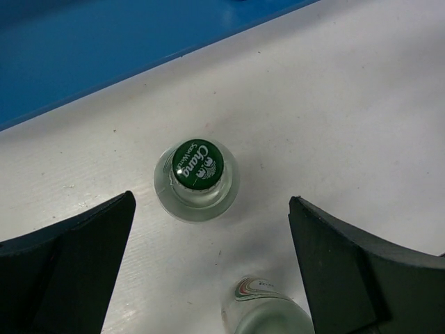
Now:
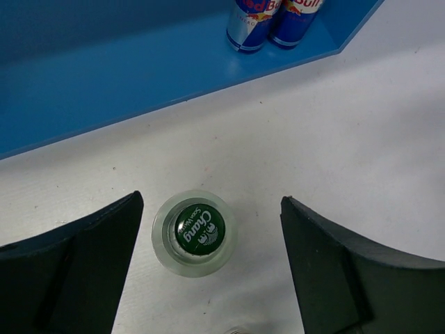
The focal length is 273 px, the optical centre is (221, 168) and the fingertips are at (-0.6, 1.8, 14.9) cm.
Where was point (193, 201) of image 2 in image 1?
[190, 140]
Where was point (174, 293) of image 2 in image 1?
[185, 247]
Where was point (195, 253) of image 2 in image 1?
[195, 188]
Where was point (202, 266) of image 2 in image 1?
[206, 210]
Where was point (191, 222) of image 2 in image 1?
[188, 157]
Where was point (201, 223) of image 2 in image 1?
[198, 158]
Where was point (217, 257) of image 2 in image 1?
[221, 200]
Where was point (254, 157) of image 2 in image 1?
[256, 109]
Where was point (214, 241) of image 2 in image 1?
[213, 175]
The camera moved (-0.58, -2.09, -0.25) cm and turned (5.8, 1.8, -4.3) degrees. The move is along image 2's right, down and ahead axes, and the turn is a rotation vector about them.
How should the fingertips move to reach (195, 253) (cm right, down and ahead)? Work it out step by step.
Match in image 1: (195, 188)
Lens distortion: small
With the camera's turn undone = (195, 188) rotated by (-5.8, -1.8, 4.3) degrees = (183, 214)
Parallax in y = 214 - 253 = -39 px
Pixels from centre = 214 - 168 = 46 px
Depth = (focal length * move down - pixels from centre * move ahead) / parallax = (273 * (-2.09) - 46 * (-0.25)) / (-39) = (-570.57 - (-11.5)) / (-39) = -559.07 / (-39) = 14.3 cm
Right of the camera = (x - centre x) * depth / focal length = (195 - 221) * 14.3 / 273 = -1.4 cm
Down from the camera = (y - centre y) * depth / focal length = (253 - 168) * 14.3 / 273 = 4.5 cm
From the fingertips = (right, down, depth) - fingertips = (-1.4, 4.5, 14.3) - (-0.6, 1.8, 14.9) = (-0.8, 2.7, -0.6) cm
Between the fingers? maybe
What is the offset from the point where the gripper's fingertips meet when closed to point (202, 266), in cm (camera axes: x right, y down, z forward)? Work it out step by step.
Match in image 1: (206, 210)
Lens distortion: small
With the camera's turn undone = (206, 210) rotated by (-5.8, -1.8, 4.3) degrees = (193, 237)
Parallax in y = 237 - 266 = -29 px
Pixels from centre = 237 - 168 = 69 px
Depth = (focal length * move down - pixels from centre * move ahead) / parallax = (273 * (-2.09) - 69 * (-0.25)) / (-29) = (-570.57 - (-17.25)) / (-29) = -553.32 / (-29) = 19.1 cm
Right of the camera = (x - centre x) * depth / focal length = (202 - 221) * 19.1 / 273 = -1.3 cm
Down from the camera = (y - centre y) * depth / focal length = (266 - 168) * 19.1 / 273 = 6.9 cm
From the fingertips = (right, down, depth) - fingertips = (-1.3, 6.9, 19.1) - (-0.6, 1.8, 14.9) = (-0.7, 5.1, 4.2) cm
Between the fingers? no
